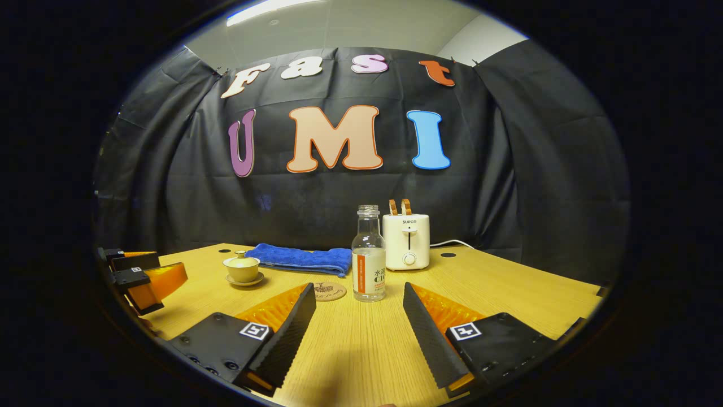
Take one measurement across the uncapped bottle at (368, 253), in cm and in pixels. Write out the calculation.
Real span: about 5.9 cm
Endpoints: (352, 253), (385, 253)
Span in the image = 385 - 352 = 33 px
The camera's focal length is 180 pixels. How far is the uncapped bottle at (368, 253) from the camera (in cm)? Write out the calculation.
Depth = focal length * real span / span in the image = 180 * 5.9 / 33 = 32.2 cm
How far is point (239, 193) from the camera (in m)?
0.681
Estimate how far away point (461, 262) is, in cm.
50.8
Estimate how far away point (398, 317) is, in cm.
24.6
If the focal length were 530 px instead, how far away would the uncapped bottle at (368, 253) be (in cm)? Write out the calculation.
Depth = focal length * real span / span in the image = 530 * 5.9 / 33 = 94.8 cm
